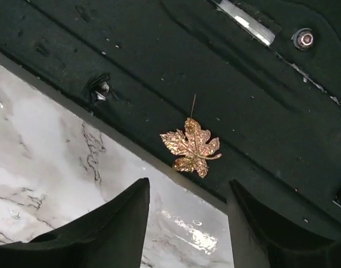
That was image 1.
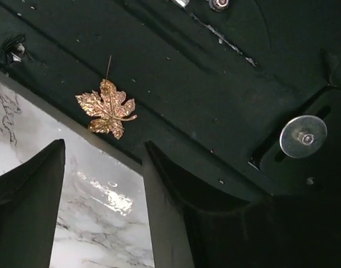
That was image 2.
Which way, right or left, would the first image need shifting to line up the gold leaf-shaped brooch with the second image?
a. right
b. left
b. left
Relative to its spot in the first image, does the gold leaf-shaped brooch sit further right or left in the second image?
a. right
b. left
b. left
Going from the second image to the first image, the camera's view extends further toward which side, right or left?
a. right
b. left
b. left
